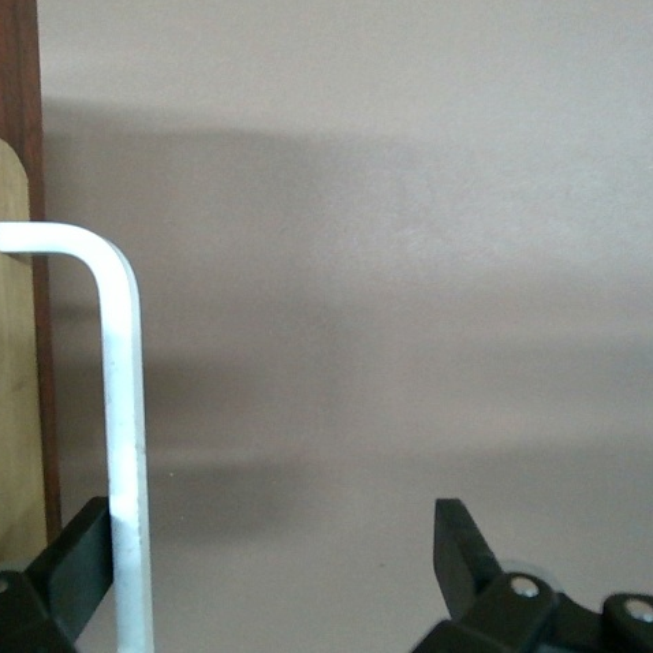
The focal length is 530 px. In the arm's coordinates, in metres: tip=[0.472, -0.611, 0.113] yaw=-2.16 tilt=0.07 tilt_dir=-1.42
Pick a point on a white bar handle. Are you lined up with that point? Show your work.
White bar handle: pixel (15, 237)
Going straight down, the gripper lands at: (282, 438)
Gap right in the image ~ -0.066 m
Gap up in the image ~ 0.088 m
Image right, in the arm's axes = (cos(yaw), sin(yaw)) = (cos(-2.16), sin(-2.16)) = (-0.556, -0.831)
Image up, in the arm's axes = (-sin(yaw), cos(yaw)) = (0.831, -0.556)
Move = gap right * image right + gap up * image up = -0.066 * (-0.556, -0.831) + 0.088 * (0.831, -0.556) = (0.110, 0.006) m
Goal = tip + move = (0.472, -0.611) + (0.110, 0.006) = (0.582, -0.605) m
Length of the move = sqrt(0.110**2 + 0.006**2) = 0.110 m
Lined up (within 0.02 m)? 0.110 >= 0.02, so no
